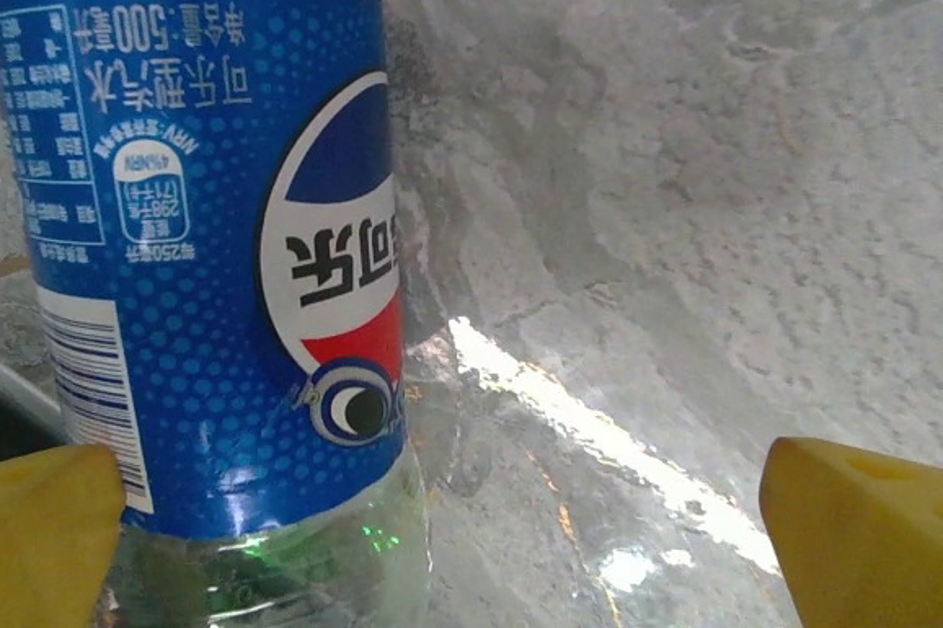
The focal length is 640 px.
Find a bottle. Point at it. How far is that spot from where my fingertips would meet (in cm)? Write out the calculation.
Where the fingertips would meet: pixel (437, 478), depth ≈ 9.3 cm
Bottle: pixel (183, 23), depth ≈ 7.7 cm
Ahead = object depth - fingertip depth = 7.7 - 9.3 = -1.6 cm
Right of the fingertips ≈ -3.1 cm
Down from the fingertips ≈ -6.1 cm
Straight-line distance = √(ahead² + right² + down²) = √((-1.6)² + (-3.1)² + (-6.1)²) = 7.0 cm
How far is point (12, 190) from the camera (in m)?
0.150
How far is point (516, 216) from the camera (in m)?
0.132
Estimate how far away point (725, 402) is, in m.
0.135
